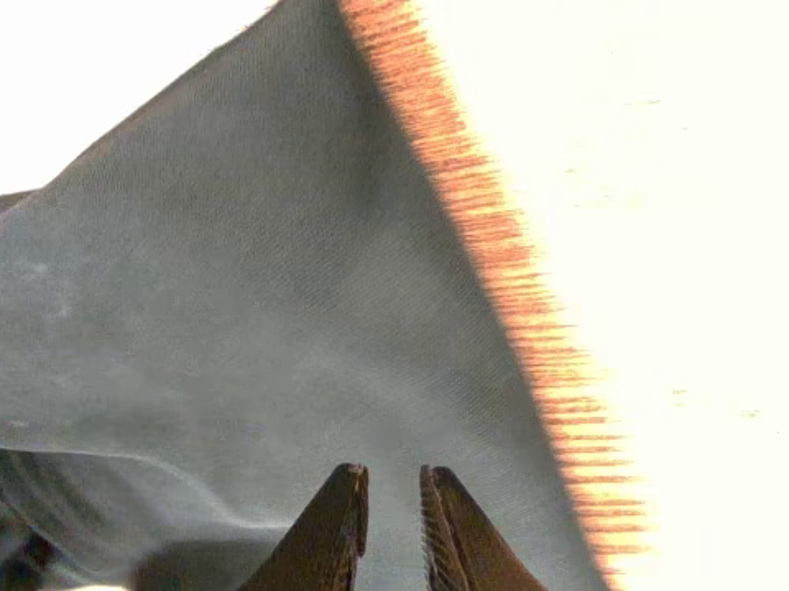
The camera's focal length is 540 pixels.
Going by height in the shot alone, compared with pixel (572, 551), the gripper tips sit higher.
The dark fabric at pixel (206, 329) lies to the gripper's left.
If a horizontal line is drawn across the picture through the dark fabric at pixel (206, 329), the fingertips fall below it.
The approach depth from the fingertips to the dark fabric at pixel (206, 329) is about 7 centimetres.
